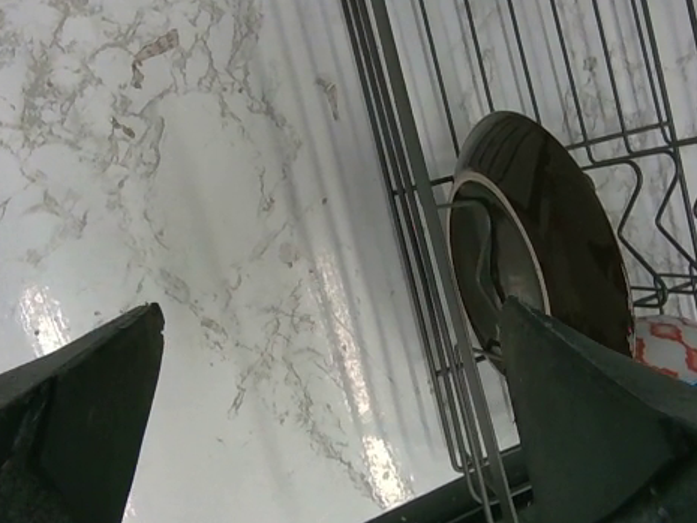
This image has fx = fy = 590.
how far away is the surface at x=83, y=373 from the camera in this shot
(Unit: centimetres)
10.3 centimetres from the camera.
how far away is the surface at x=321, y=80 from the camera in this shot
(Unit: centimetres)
34.2 centimetres from the camera.
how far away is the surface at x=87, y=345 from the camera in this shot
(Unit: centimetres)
11.2 centimetres from the camera.
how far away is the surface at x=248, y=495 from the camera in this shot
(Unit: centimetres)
33.3 centimetres from the camera.
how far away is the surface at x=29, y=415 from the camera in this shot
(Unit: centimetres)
8.5 centimetres from the camera.
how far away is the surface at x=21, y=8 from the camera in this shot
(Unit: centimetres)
29.4 centimetres from the camera.
